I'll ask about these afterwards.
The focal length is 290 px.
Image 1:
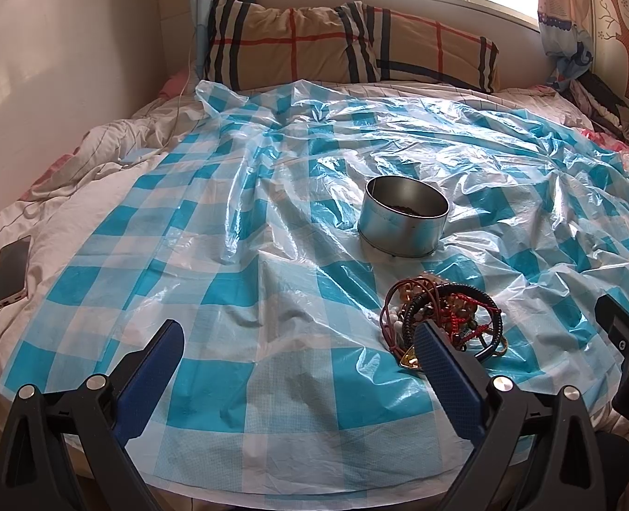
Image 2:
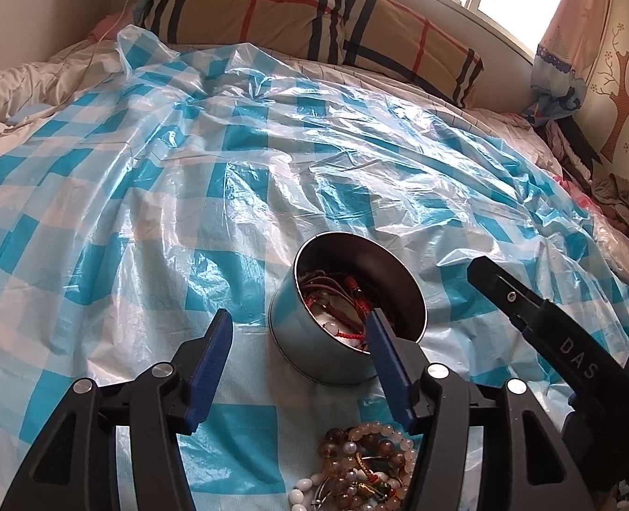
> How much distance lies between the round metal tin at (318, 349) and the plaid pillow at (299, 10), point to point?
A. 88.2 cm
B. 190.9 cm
A.
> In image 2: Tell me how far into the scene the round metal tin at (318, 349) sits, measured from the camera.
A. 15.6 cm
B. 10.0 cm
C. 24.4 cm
A.
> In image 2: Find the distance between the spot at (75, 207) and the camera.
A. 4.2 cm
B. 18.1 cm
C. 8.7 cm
B.
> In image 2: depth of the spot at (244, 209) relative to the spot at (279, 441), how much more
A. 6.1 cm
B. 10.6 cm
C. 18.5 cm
B.
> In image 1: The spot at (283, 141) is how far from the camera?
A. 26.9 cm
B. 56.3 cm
B.
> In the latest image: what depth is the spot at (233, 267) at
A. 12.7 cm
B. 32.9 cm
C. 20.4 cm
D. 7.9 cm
C.
